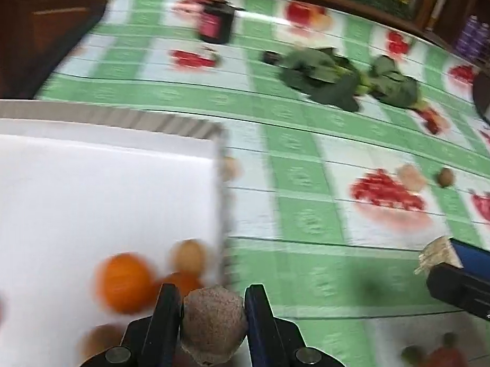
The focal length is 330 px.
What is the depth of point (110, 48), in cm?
39.6
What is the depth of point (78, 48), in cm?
38.3
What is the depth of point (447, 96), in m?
0.52
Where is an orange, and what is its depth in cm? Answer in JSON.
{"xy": [124, 277], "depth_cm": 16.3}
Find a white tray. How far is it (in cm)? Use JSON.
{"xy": [24, 195], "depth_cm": 21.2}
